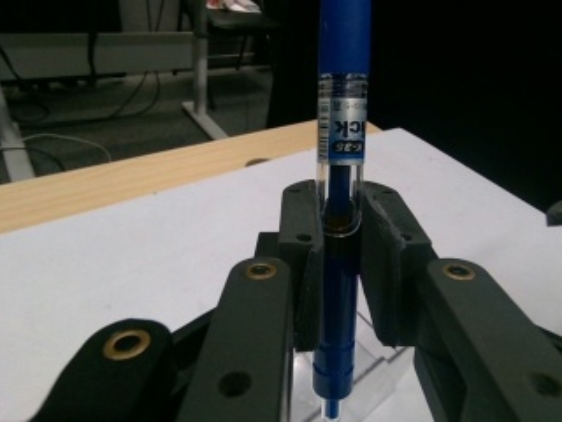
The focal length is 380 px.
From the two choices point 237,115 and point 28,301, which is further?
point 237,115

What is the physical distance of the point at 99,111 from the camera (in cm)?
168.1

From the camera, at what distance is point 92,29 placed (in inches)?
54.84

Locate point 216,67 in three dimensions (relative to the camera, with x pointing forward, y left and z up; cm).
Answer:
(221.4, 36.2, 82.0)

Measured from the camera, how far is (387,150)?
52.3cm

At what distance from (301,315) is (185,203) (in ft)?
1.028

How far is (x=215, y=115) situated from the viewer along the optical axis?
1793mm

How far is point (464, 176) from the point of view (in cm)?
50.0

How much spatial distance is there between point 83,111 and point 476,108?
60.75 inches

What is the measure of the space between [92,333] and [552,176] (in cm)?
75.1

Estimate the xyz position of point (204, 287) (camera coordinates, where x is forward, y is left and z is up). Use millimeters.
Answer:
(305, 59, -60)

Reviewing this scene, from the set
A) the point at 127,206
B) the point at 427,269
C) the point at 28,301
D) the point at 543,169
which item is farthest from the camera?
the point at 543,169

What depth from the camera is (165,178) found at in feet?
1.442

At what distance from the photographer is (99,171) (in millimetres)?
432

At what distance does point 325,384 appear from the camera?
4.60 inches

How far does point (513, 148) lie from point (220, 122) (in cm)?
130.4

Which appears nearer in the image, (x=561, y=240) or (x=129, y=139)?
(x=561, y=240)
